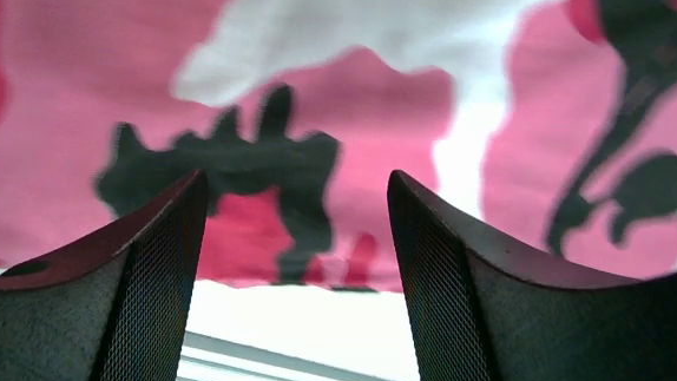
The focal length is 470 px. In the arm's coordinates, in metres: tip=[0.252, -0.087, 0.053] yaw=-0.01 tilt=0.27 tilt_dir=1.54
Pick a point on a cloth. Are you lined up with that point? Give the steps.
Cloth: pixel (110, 59)
Where the gripper would land: (296, 110)
Offset right in the image: about -0.068 m
Offset up in the image: about 0.022 m
Image right, in the arm's axes = (cos(yaw), sin(yaw)) = (cos(-0.01), sin(-0.01)) = (1.000, -0.010)
Image up, in the arm's axes = (-sin(yaw), cos(yaw)) = (0.010, 1.000)
Move = offset right * image right + offset up * image up = -0.068 * (1.000, -0.010) + 0.022 * (0.010, 1.000) = (-0.068, 0.023) m
Target = tip + move = (0.252, -0.087) + (-0.068, 0.023) = (0.184, -0.064) m
Length of the move = sqrt((-0.068)^2 + 0.023^2) = 0.072 m
Lined up (within 0.02 m)? 0.072 >= 0.02, so no
